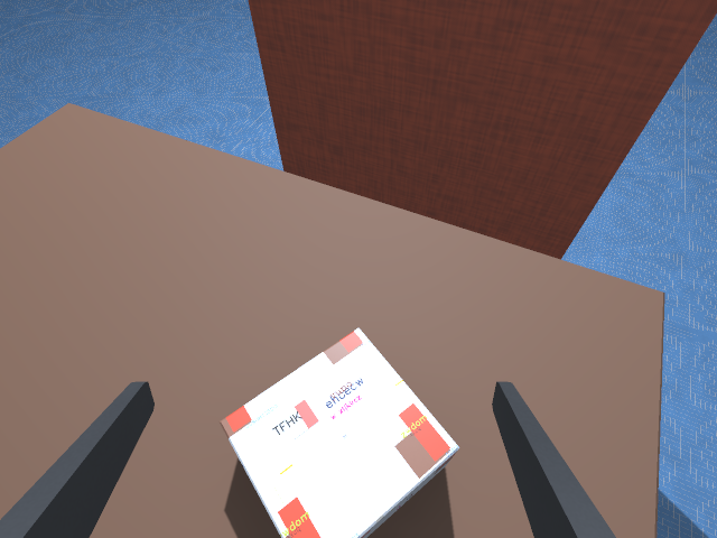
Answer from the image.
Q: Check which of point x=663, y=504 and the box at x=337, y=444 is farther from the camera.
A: Point x=663, y=504 is further.
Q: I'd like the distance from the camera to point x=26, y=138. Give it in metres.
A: Point x=26, y=138 sits about 0.387 metres away.
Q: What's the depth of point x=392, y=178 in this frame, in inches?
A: The depth is 30.0 inches.
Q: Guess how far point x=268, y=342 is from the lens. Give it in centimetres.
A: It's roughly 26.2 centimetres from the lens.
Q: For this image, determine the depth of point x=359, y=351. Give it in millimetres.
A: It's about 211 millimetres away.
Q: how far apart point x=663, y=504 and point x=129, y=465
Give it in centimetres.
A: Around 103.1 centimetres, point to point.
